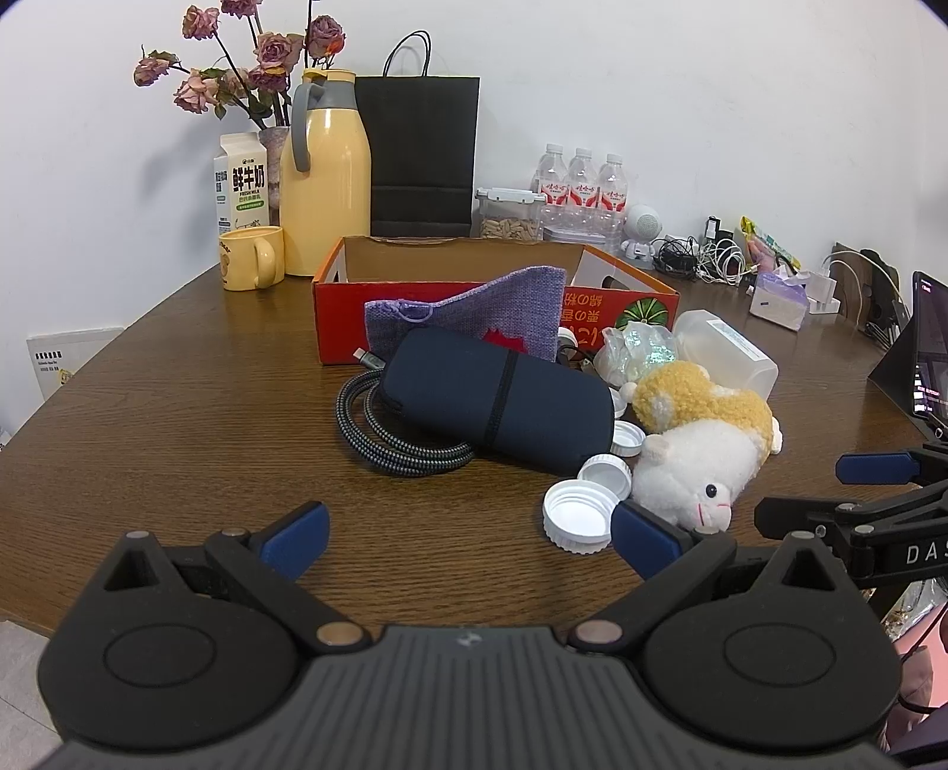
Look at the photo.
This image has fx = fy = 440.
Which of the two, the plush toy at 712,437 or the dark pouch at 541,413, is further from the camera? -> The dark pouch
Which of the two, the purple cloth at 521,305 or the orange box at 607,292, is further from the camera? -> The orange box
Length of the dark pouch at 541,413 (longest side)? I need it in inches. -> 5.5 inches
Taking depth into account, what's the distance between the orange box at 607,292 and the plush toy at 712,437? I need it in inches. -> 7.5 inches
